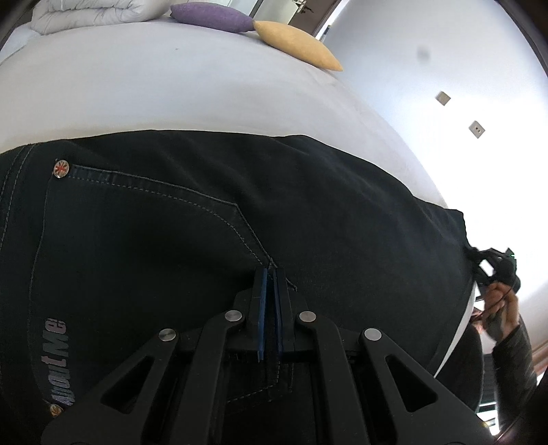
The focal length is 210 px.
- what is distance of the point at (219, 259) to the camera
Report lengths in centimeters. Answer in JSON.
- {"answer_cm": 11.6}
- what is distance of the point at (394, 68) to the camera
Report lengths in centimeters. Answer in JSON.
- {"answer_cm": 133.4}
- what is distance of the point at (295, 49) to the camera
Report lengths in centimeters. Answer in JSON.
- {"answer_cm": 65.1}
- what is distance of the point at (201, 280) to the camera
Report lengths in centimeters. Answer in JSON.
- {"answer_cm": 10.7}
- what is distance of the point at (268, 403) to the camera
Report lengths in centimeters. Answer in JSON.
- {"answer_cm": 8.2}
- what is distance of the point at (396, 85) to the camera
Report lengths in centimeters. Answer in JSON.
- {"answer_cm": 135.1}
